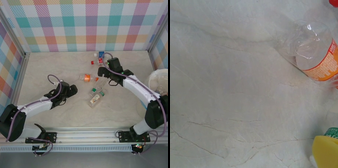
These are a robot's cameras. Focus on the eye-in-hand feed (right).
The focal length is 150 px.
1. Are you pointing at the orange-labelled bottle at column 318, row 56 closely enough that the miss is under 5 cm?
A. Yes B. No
B.
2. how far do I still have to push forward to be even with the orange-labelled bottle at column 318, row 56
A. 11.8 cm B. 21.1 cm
A.
